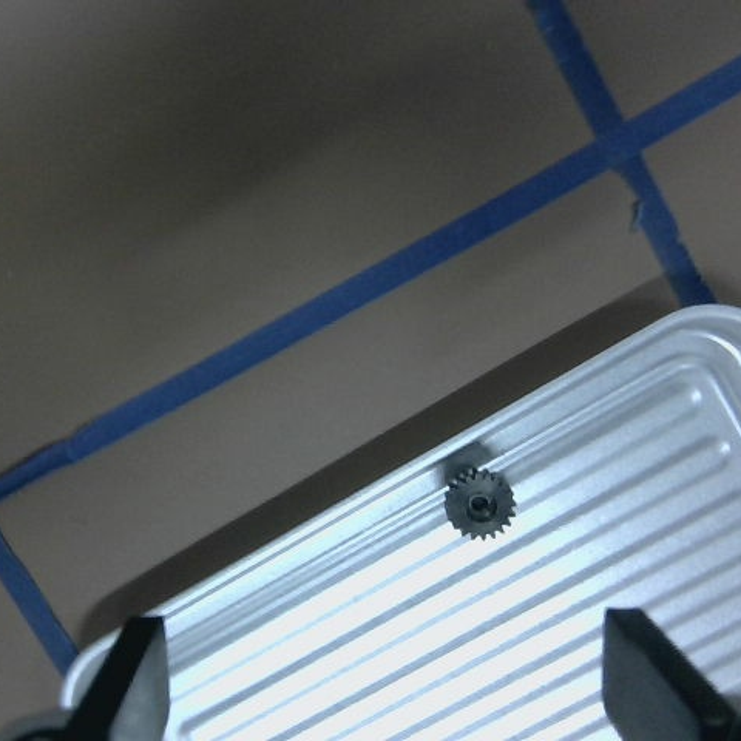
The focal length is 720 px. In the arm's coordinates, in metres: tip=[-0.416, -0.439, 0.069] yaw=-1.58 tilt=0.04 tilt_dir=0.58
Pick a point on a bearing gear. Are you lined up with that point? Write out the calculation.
Bearing gear: at (480, 505)
Spot straight below the gripper: (370, 530)
Offset right in the picture ≈ 0.034 m
Offset up in the picture ≈ 0.010 m
Picture right, in the arm's axes = (cos(yaw), sin(yaw)) = (cos(-1.58), sin(-1.58)) = (-0.009, -1.000)
Picture up, in the arm's axes = (-sin(yaw), cos(yaw)) = (1.000, -0.009)
Move = offset right × picture right + offset up × picture up = 0.034 × (-0.009, -1.000) + 0.010 × (1.000, -0.009) = (0.010, -0.034) m
New position = tip + move = (-0.416, -0.439) + (0.010, -0.034) = (-0.406, -0.473) m
Length of the move = √(0.010² + (-0.034)²) = 0.035 m
Lined up (within 0.02 m)? 0.035 ≥ 0.02, so no
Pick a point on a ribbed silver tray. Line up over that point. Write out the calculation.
Ribbed silver tray: at (658, 466)
Spot straight below the gripper: (370, 530)
Offset right in the picture ≈ 0.091 m
Offset up in the picture ≈ 0.019 m
Picture right, in the arm's axes = (cos(yaw), sin(yaw)) = (cos(-1.58), sin(-1.58)) = (-0.009, -1.000)
Picture up, in the arm's axes = (-sin(yaw), cos(yaw)) = (1.000, -0.009)
Move = offset right × picture right + offset up × picture up = 0.091 × (-0.009, -1.000) + 0.019 × (1.000, -0.009) = (0.018, -0.091) m
New position = tip + move = (-0.416, -0.439) + (0.018, -0.091) = (-0.398, -0.530) m
Length of the move = √(0.018² + (-0.091)²) = 0.093 m
Lined up to begin with (within 0.02 m)? 0.093 ≥ 0.02, so no
